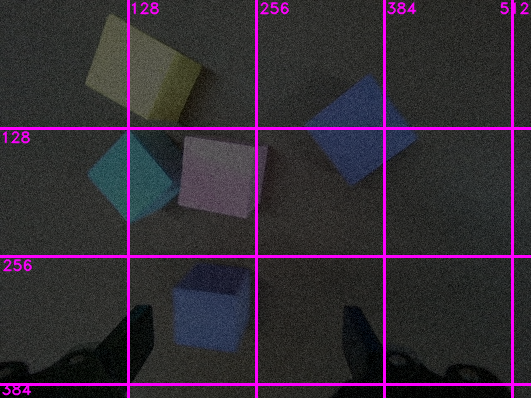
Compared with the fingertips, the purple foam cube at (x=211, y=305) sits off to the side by 41 millimeters to the left.
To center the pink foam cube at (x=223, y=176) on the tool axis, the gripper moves 26 millimeters to the left and 75 millimeters up.
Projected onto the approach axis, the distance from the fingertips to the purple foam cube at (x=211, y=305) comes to 123 millimeters.
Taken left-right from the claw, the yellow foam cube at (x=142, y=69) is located 90 millimeters to the left.
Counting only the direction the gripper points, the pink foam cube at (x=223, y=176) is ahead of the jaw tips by 104 millimeters.
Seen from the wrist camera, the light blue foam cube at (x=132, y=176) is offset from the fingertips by 107 millimeters to the left.
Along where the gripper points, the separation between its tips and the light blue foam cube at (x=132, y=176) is 119 millimeters.
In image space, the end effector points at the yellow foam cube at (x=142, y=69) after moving up.
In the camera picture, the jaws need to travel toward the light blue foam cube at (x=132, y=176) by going up.
